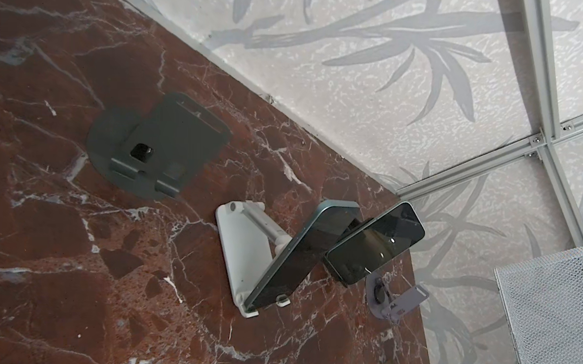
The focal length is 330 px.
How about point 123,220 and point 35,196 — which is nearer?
point 35,196

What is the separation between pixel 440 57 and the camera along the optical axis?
525 millimetres

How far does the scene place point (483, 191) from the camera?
2.472 ft

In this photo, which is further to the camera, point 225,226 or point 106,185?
point 225,226

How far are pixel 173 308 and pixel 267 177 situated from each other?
8.32 inches

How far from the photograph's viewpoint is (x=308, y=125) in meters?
0.652

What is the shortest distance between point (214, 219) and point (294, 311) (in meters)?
0.151

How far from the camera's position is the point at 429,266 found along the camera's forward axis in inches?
31.13

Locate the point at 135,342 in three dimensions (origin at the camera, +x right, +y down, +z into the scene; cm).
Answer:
(-12.4, 12.5, 28.9)

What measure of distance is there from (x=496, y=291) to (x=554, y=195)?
24.3cm

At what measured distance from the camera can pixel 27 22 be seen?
1.090ft

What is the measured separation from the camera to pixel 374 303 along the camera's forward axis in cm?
57.1

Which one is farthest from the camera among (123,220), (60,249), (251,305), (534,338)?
(534,338)

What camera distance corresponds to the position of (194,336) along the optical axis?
323 millimetres

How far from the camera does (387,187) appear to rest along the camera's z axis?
873 millimetres

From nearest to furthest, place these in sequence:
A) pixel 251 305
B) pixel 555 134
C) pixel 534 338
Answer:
pixel 251 305 < pixel 534 338 < pixel 555 134

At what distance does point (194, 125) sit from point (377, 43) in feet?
1.100

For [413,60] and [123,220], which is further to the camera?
[413,60]

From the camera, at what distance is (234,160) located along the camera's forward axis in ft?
1.465

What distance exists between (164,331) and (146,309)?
24 millimetres

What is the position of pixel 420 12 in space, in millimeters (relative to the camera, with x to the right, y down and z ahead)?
(186, -225, 462)

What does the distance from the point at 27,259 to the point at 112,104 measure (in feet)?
0.491

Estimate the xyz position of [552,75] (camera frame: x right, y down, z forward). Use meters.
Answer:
(0.436, -0.171, 0.493)
